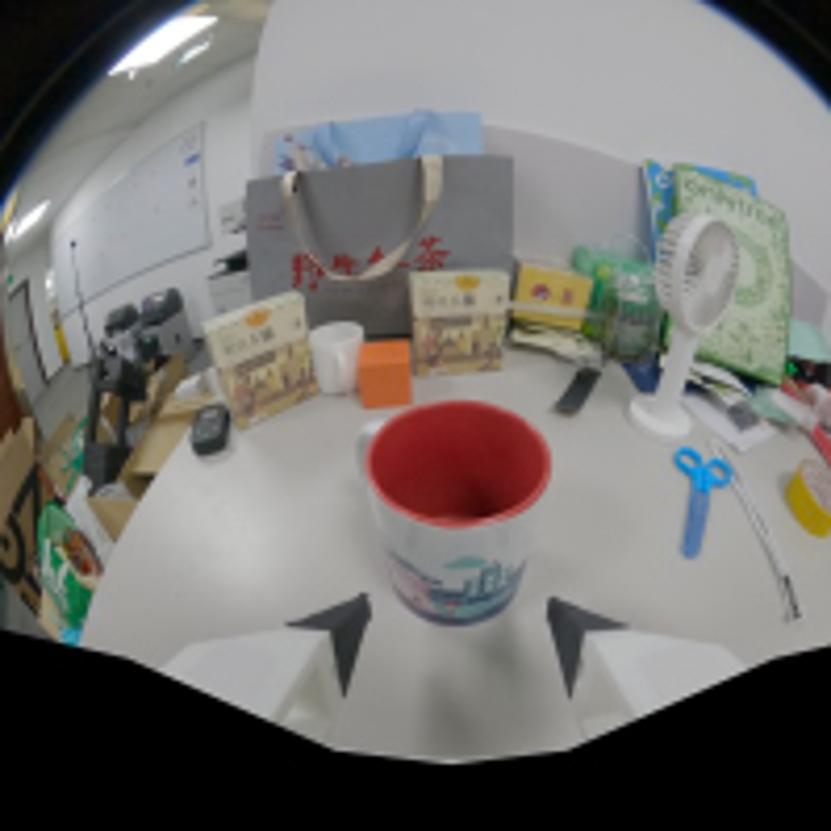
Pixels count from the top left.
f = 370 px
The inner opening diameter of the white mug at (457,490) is 7.4 cm.
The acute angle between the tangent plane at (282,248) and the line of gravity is 0°.
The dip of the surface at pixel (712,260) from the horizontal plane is 82°.
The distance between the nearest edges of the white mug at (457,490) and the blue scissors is 12.4 cm.
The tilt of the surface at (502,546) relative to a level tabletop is 90°.
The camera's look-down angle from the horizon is 35°.
